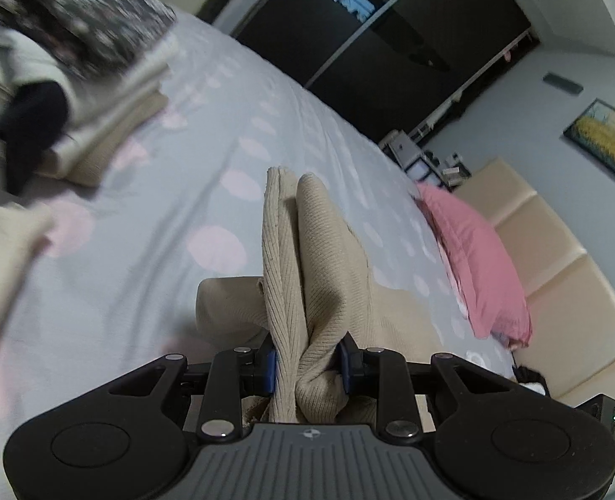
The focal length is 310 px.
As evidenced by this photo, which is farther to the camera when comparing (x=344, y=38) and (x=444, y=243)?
(x=344, y=38)

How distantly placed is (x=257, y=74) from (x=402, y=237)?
2.480ft

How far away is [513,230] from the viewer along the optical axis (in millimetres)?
1357

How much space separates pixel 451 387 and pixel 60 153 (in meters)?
0.30

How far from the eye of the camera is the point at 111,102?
0.24 meters

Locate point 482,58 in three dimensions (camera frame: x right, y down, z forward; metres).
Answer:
(1.497, -1.666, 2.012)

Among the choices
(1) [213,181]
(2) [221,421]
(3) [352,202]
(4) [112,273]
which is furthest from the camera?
(3) [352,202]

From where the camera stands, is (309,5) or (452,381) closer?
(452,381)

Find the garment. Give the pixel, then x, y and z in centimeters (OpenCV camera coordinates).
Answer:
(309, 250), at (0.1, 0.0, 14.9)

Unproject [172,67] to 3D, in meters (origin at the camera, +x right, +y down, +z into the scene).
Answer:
(-0.309, -0.420, 0.580)

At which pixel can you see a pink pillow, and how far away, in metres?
[477, 258], 1.038 metres

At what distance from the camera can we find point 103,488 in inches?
1.38

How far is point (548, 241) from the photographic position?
115.2 centimetres

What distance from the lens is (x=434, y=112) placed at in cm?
237.9

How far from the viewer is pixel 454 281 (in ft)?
3.32

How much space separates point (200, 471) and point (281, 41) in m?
2.60

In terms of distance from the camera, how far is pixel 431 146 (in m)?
2.54

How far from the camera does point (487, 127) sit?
6.648 ft

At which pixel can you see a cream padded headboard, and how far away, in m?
(561, 254), 1.069 m

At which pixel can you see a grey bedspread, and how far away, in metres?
[149, 242], 0.283 metres

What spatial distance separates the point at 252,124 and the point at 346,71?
1.96m
